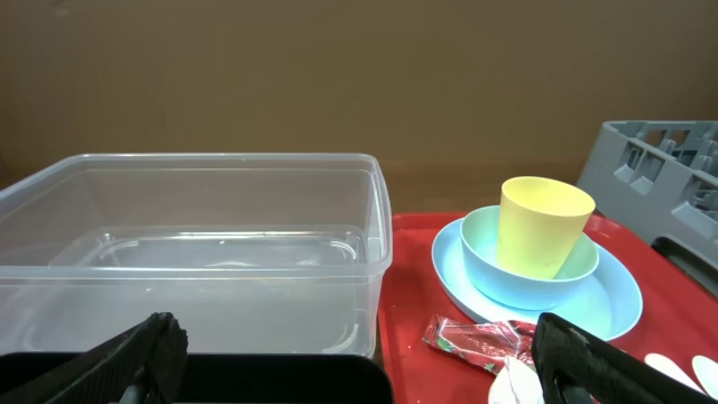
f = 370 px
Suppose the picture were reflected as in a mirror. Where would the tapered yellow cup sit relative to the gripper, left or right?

left

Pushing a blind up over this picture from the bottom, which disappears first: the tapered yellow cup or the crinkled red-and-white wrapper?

the crinkled red-and-white wrapper

